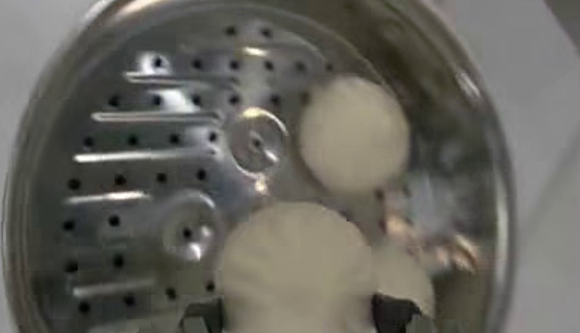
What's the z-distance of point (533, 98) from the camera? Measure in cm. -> approximately 67 cm
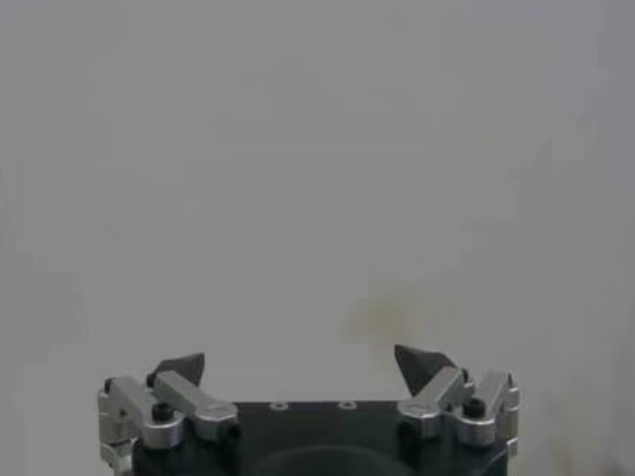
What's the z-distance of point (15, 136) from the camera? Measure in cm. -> approximately 59 cm
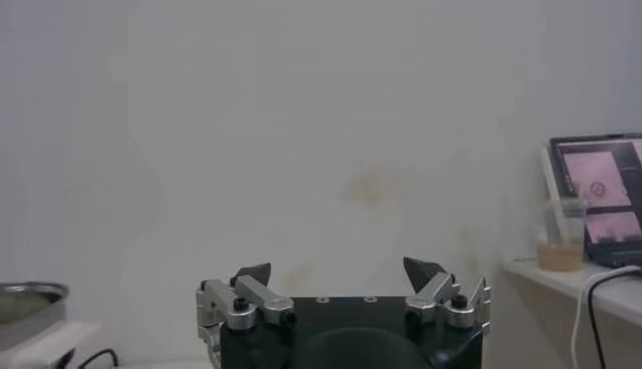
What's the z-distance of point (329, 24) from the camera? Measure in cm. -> approximately 63 cm
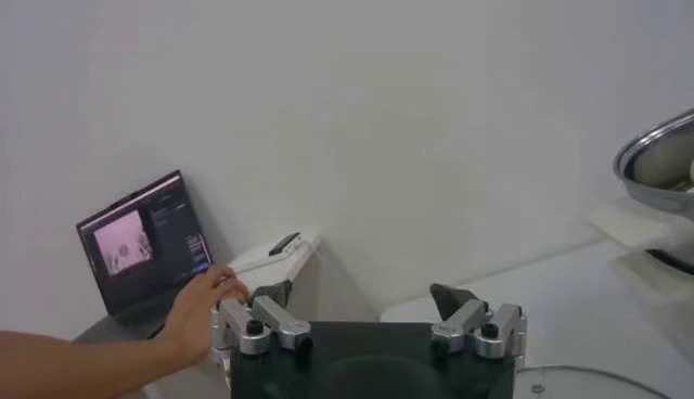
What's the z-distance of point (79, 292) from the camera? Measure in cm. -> approximately 95 cm
